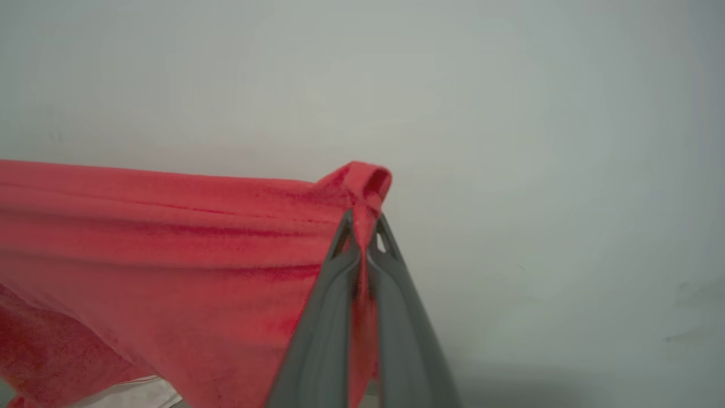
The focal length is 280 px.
Question: Say the depth of pixel (x=370, y=83).
Answer: The depth is 228 mm.

Question: Looking at this photo, what's the depth of pixel (x=396, y=142)?
Answer: Its depth is about 251 mm.

Question: Pixel (x=158, y=81) or pixel (x=602, y=337): which one is nearer the camera?
Answer: Should be pixel (x=158, y=81).

Question: What distance is pixel (x=87, y=101) from the camera at?
Answer: It's about 263 mm away.

Question: Tell me which of pixel (x=179, y=92) and pixel (x=597, y=295) is more distant from the lens.
Answer: Pixel (x=597, y=295), I'd say.

Question: Estimate how far pixel (x=597, y=295) lies from pixel (x=158, y=81) in the physical scene.
Answer: Somewhere around 515 mm.

